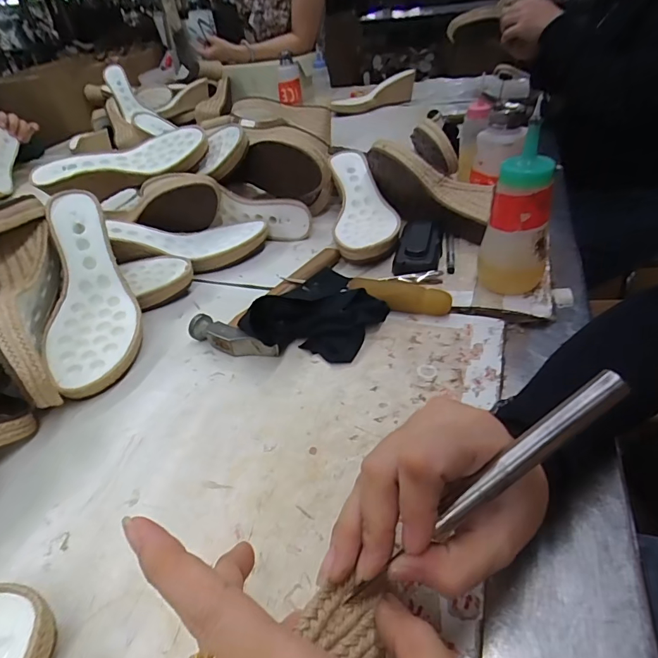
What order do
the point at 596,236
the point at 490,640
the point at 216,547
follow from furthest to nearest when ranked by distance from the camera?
the point at 596,236 > the point at 216,547 > the point at 490,640

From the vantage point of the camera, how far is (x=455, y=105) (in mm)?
1122

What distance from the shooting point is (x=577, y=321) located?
0.421 m

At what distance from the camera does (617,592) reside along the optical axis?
23.8 cm

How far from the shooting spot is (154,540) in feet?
0.486

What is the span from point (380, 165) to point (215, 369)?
1.180 ft

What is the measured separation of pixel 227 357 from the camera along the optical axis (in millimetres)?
407

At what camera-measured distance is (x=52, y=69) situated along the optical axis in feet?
4.008

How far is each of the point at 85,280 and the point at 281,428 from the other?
27.2cm

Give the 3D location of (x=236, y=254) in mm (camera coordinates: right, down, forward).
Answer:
(-119, -96, 548)

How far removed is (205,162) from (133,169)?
0.099m

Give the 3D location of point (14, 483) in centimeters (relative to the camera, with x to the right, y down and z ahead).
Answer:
(-23.7, 11.6, 31.9)

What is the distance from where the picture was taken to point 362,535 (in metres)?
0.191

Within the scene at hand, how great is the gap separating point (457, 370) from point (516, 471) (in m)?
0.192

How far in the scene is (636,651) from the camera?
218mm

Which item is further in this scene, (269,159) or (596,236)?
(596,236)

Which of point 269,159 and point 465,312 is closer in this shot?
point 465,312

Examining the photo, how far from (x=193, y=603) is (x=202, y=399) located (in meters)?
0.238

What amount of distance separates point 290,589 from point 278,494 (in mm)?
60

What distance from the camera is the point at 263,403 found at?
355 millimetres

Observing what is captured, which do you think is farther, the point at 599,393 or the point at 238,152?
the point at 238,152

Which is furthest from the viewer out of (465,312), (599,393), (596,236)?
(596,236)

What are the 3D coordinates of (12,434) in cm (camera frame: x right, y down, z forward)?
(-24.7, 8.3, 33.2)
